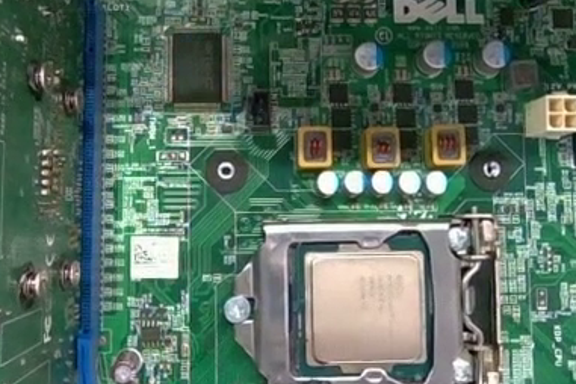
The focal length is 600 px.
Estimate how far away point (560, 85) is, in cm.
17.4
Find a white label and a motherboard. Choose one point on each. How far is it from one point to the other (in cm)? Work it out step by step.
White label: at (154, 254), depth ≈ 16.4 cm
Motherboard: at (269, 167), depth ≈ 16.9 cm
Difference in the image plane ≈ 4.0 cm
Depth difference = 16.9 - 16.4 = 0.5 cm
Total distance = √(difference in the image plane² + depth difference²) = √(4.0² + 0.5²) = 4.0 cm
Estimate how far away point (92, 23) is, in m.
0.16
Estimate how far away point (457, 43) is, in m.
0.17
